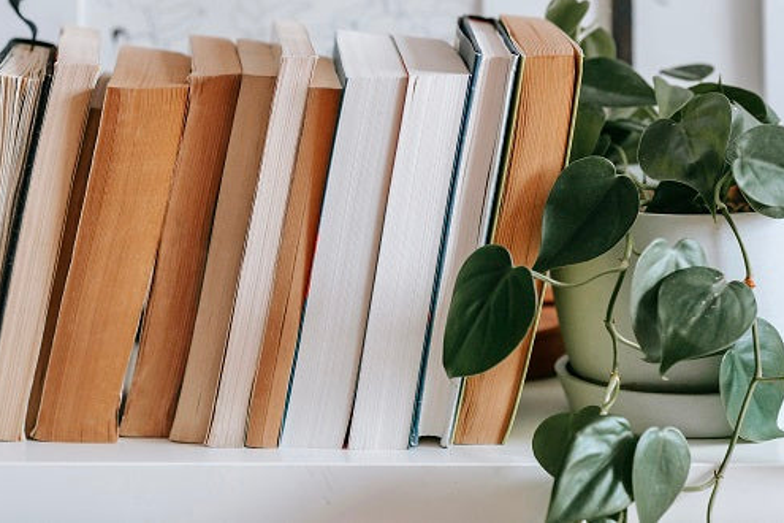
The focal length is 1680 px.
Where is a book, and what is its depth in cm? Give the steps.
Pixel: (525, 203)
Opposite edges: (483, 444), (553, 26)
Span in the image = √((553 - 483)² + (444 - 26)²) = 424 px
True span ≈ 20.2 cm
Distance = focal length × true span / span in the image = 1680 × 20.2 / 424 = 80.0 cm
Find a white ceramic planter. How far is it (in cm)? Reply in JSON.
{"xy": [778, 292], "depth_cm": 80.1}
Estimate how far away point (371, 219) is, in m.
0.809
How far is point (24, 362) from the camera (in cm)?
82.3
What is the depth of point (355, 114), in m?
0.802
